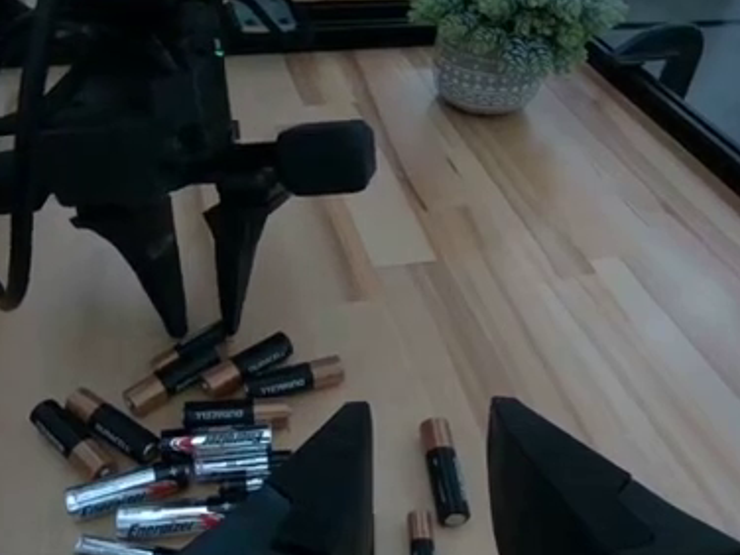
Operator: From the camera's view, to catch the black-and-copper battery at pixel (x=321, y=374) before it topples sideways into the Duracell battery at pixel (x=63, y=431), put the support on its right or left side?
A. right
B. left
Robot: B
Operator: Would 'it's to the right of the Duracell battery at pixel (x=63, y=431)' be a correct hint for locating the black-and-copper battery at pixel (x=321, y=374) in this photo?
A. no
B. yes
Robot: B
